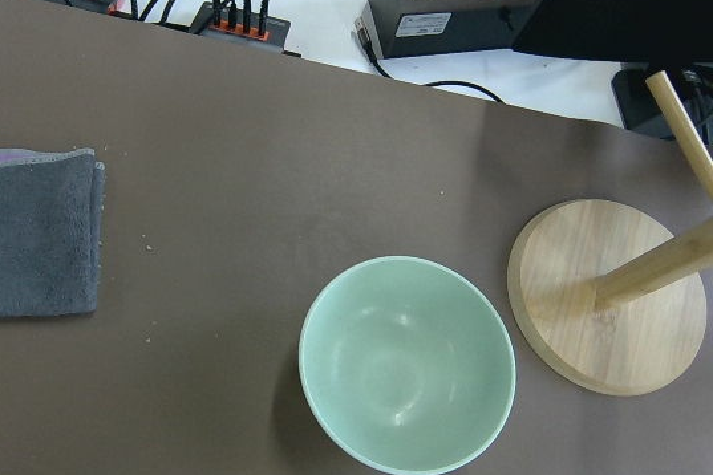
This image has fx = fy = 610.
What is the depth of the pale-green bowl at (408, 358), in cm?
38.0
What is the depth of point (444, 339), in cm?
41.4
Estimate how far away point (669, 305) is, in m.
0.450
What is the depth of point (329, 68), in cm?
50.9
